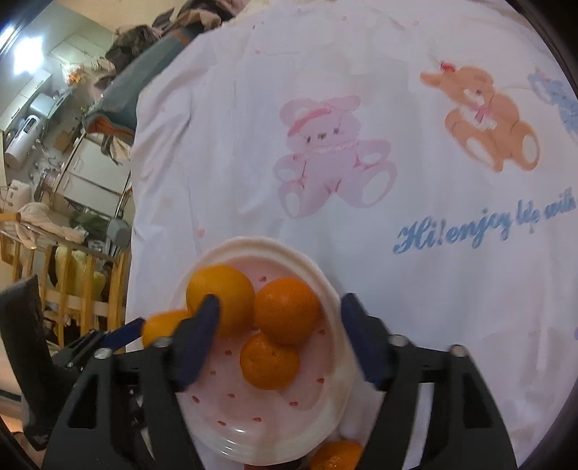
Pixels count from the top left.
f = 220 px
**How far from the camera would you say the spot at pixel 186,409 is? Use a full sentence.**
From where the picture was taken, the spot at pixel 186,409 is about 16cm away.

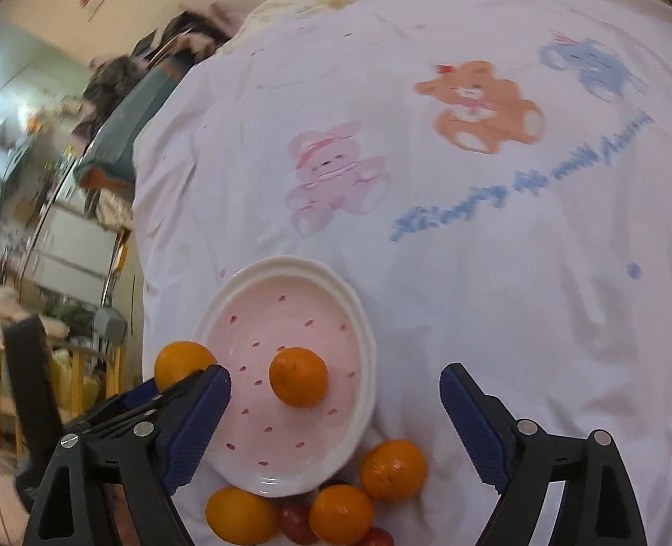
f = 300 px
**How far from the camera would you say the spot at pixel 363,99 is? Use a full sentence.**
From where the picture was taken, the spot at pixel 363,99 is about 30cm away.

